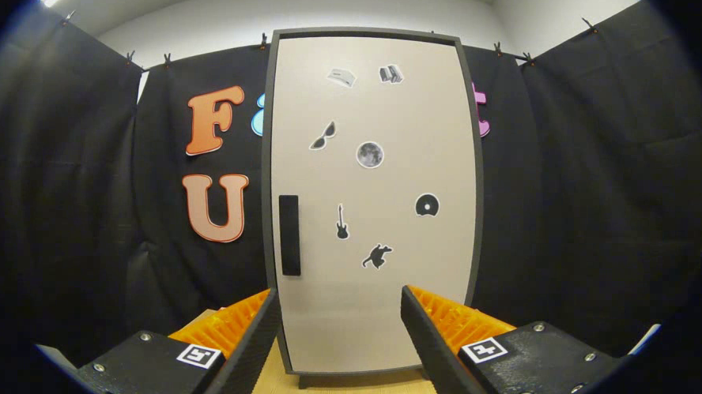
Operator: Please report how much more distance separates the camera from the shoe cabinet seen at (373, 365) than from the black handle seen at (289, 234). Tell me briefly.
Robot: Estimated 2.7 inches.
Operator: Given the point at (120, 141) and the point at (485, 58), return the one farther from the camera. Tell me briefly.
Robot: The point at (485, 58) is deeper.
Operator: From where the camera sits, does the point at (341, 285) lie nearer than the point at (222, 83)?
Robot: Yes.
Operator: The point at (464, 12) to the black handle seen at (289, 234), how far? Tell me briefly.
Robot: The distance is about 76.7 inches.
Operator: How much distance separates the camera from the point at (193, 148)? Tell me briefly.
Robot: Maybe 37.0 inches.
